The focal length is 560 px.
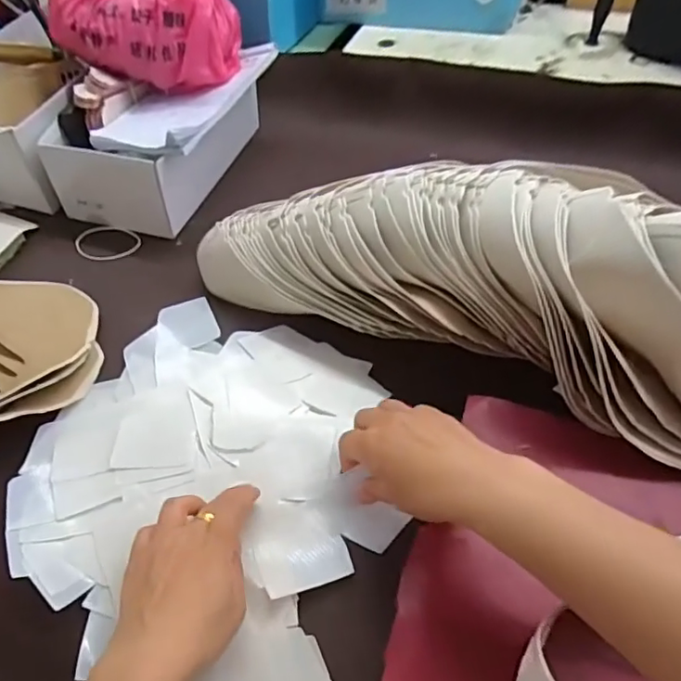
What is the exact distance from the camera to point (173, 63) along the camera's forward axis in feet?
2.043

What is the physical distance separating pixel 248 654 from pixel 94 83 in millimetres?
593

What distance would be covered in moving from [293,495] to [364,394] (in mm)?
115

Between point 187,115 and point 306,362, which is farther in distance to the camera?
point 187,115

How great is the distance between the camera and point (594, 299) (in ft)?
1.415

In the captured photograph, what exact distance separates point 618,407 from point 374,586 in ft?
0.673

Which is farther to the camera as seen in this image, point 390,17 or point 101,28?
point 390,17

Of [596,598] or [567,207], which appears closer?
[596,598]

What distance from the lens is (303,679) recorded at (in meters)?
0.324

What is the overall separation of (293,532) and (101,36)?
54.8 centimetres

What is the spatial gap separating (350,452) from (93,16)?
53.3 centimetres

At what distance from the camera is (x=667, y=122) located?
26.94 inches

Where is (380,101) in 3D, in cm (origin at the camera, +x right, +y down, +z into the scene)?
(4.2, -29.5, 77.6)

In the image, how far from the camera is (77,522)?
38.0cm

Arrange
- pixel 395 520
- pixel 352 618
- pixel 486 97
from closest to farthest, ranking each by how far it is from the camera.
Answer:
pixel 352 618
pixel 395 520
pixel 486 97

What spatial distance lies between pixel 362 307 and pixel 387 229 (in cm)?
6.4

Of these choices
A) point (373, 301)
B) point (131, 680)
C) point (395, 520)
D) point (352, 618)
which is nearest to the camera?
point (131, 680)

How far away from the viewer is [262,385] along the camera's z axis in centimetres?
48.1

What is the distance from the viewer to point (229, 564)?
0.334m

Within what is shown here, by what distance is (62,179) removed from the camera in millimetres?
615

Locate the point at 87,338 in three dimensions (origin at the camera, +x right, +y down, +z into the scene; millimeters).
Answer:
(-249, -1, 519)

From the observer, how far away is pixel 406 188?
480mm

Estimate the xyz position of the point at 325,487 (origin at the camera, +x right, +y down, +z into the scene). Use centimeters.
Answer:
(-1.4, 11.6, 42.3)
